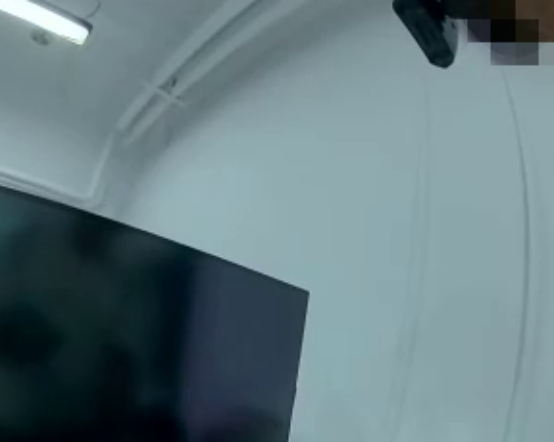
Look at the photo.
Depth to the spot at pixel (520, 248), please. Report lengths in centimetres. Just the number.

65.2

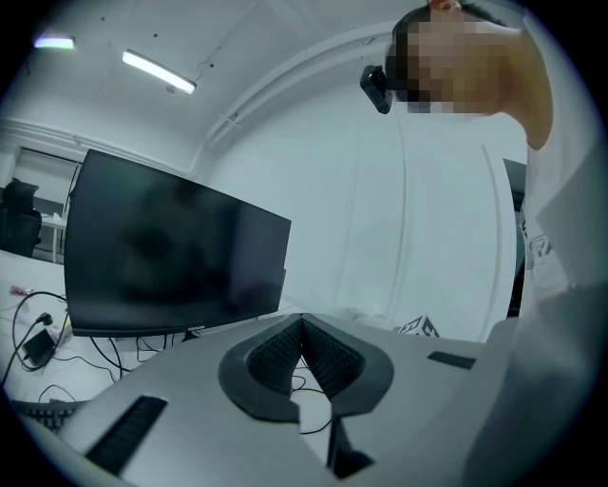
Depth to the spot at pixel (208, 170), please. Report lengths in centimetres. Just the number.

259.0

